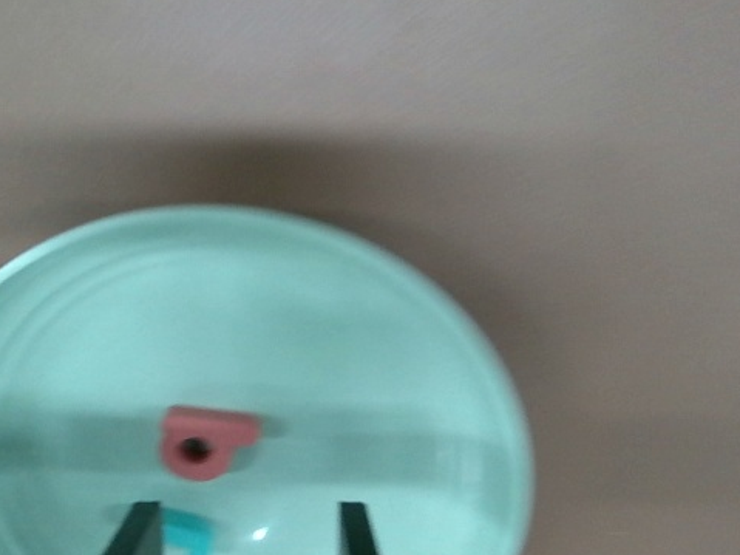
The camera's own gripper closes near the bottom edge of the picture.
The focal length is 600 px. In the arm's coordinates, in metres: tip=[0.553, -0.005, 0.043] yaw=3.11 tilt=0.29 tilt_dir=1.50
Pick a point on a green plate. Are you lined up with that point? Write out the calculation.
Green plate: pixel (34, 330)
Where the gripper would land: (256, 445)
Gap right in the picture ≈ -0.067 m
Gap up in the picture ≈ 0.044 m
Picture right, in the arm's axes = (cos(yaw), sin(yaw)) = (cos(3.11), sin(3.11)) = (-1.000, 0.032)
Picture up, in the arm's axes = (-sin(yaw), cos(yaw)) = (-0.032, -1.000)
Move = gap right * picture right + gap up * picture up = -0.067 * (-1.000, 0.032) + 0.044 * (-0.032, -1.000) = (0.066, -0.046) m
Target = tip + move = (0.553, -0.005) + (0.066, -0.046) = (0.619, -0.051) m
Distance to move = sqrt(0.066^2 + (-0.046)^2) = 0.080 m
Lined up (within 0.02 m)? 0.080 >= 0.02, so no
